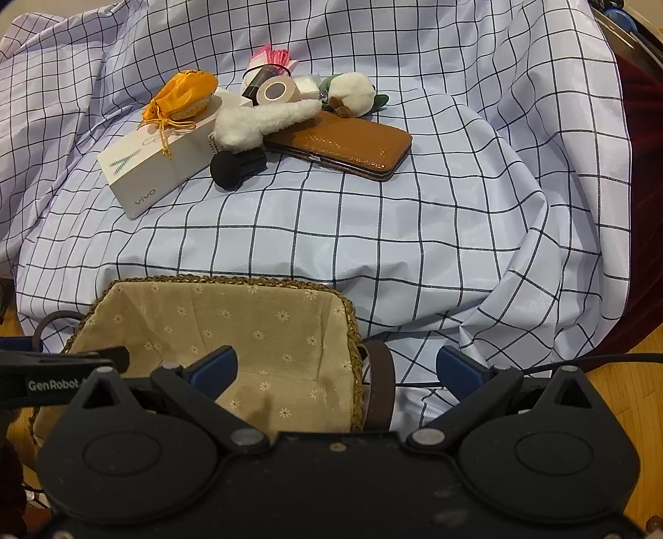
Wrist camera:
Is the spot at 347,396 nearer the camera than the basket near 348,315, or is it the reverse?
the spot at 347,396

Camera distance of the spot at 369,185?
10.6 inches

Give me the range from the camera to the spot at 440,65.
14.2 inches

Which is closest to the camera between the spot at 334,290 and the spot at 432,72?
the spot at 334,290

